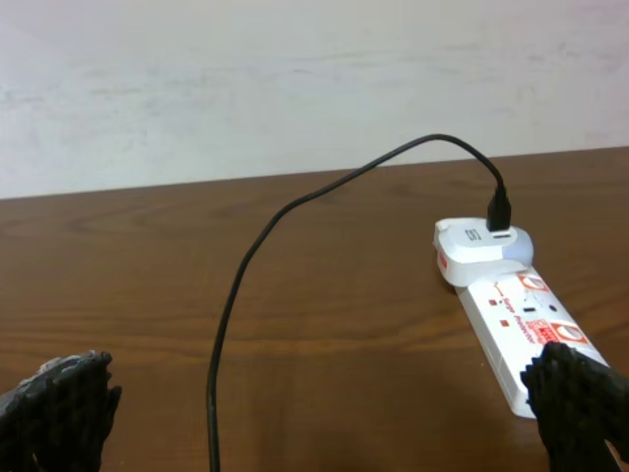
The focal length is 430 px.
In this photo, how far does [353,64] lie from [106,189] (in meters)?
0.404

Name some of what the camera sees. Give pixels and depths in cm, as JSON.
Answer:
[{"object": "adapter", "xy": [478, 249], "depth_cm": 33.2}]

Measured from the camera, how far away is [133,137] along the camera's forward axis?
1.954ft

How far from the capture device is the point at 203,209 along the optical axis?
1.826 ft

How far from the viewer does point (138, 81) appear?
556 mm

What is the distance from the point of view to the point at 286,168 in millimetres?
621

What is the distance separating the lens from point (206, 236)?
0.494 m

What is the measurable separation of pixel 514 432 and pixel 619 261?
0.221 meters

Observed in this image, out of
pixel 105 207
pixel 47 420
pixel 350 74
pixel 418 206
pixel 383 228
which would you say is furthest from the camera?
pixel 105 207

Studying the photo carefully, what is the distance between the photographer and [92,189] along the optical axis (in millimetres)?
637

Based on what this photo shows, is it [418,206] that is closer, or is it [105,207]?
[418,206]

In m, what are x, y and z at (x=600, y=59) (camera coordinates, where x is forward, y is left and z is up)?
(0.537, -0.364, 0.224)

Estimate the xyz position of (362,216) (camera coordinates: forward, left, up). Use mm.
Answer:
(494, -55, 22)

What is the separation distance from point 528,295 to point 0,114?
2.241 feet

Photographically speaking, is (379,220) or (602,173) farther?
(602,173)

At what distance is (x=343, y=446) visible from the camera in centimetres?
25.8

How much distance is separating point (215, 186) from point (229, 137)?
0.074m

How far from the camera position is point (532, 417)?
0.261 metres
